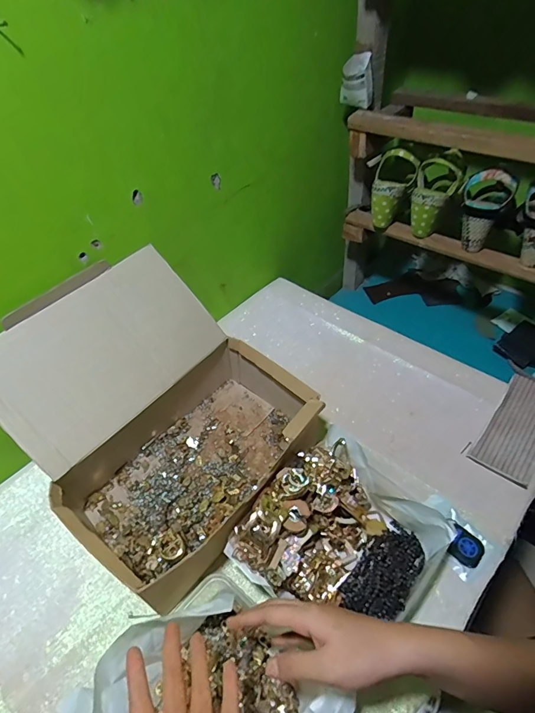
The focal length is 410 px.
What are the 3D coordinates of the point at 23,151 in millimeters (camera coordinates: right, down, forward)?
(-273, -230, 462)

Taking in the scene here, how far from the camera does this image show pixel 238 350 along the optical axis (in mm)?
661

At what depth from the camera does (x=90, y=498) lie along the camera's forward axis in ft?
1.944

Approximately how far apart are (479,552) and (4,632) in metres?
0.585

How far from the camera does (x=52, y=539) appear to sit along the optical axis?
1.848ft

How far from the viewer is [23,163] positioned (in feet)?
1.532

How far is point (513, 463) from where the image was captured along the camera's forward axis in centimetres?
57.8

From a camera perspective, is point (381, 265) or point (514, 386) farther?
point (381, 265)

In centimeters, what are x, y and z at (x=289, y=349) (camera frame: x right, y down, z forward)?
(4.0, -1.2, 75.4)

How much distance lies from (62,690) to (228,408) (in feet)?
1.325

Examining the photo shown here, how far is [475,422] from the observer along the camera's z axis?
645 millimetres

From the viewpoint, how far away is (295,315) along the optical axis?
0.829 meters

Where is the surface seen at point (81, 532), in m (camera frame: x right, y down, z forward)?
(-0.212, 0.200, 0.470)

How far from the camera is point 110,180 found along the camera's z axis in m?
0.552

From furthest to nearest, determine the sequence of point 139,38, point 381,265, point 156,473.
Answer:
point 381,265, point 156,473, point 139,38

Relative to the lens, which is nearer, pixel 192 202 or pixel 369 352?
pixel 192 202

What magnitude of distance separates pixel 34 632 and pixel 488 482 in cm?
61.6

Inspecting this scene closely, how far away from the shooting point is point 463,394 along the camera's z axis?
67.0cm

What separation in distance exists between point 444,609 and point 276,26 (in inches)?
33.31

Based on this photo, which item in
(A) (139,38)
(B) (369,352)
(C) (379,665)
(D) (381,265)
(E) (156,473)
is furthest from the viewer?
(D) (381,265)

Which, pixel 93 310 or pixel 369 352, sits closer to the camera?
pixel 93 310

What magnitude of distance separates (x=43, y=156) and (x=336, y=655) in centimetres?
58.0

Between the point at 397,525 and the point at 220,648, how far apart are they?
261mm
